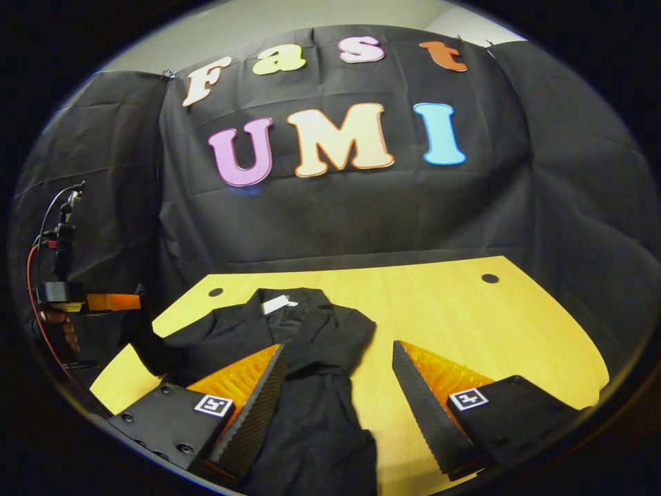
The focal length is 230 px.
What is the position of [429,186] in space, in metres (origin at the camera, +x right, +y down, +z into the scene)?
(0.353, -0.260, 0.742)

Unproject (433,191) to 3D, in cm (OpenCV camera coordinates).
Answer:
(37.1, -24.3, 74.6)

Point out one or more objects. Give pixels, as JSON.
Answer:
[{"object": "sleeve", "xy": [148, 348]}]

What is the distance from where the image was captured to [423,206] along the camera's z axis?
773 millimetres

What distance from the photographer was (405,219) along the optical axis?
802 mm

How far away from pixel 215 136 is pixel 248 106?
0.200 m

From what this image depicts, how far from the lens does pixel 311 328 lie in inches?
16.79

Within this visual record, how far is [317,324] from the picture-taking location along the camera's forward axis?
434 millimetres

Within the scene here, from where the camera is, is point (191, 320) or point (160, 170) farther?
point (160, 170)

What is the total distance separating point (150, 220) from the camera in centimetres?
81.4

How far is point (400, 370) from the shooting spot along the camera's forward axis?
0.385 ft

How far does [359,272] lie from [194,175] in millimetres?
851

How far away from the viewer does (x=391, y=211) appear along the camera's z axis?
0.799 metres

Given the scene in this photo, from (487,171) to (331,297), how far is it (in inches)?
30.77

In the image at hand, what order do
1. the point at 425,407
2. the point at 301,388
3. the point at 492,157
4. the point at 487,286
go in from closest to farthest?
the point at 425,407 < the point at 301,388 < the point at 487,286 < the point at 492,157

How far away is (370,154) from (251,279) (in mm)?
642

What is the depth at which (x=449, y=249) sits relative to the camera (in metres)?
0.817

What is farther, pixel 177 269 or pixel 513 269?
pixel 177 269
